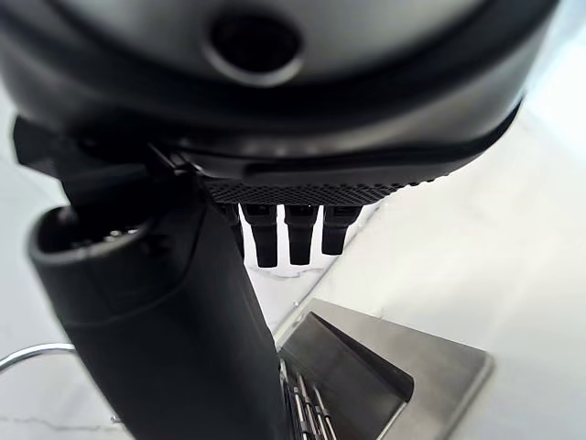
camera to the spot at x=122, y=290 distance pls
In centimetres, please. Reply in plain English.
The camera's distance to the spot at x=122, y=290 comes out to 5.2 cm.
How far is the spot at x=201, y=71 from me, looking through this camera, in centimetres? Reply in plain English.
The z-distance from the camera to the spot at x=201, y=71 is 4.5 cm.
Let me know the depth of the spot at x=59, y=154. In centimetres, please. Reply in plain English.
The depth of the spot at x=59, y=154 is 5.1 cm.
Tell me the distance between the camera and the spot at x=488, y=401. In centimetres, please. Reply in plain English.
The spot at x=488, y=401 sits 14.1 cm from the camera.
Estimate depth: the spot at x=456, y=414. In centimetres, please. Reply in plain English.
From the lens, the spot at x=456, y=414 is about 14.4 cm away.
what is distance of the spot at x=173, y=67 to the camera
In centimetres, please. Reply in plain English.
The camera sees the spot at x=173, y=67 at a depth of 4.4 cm.
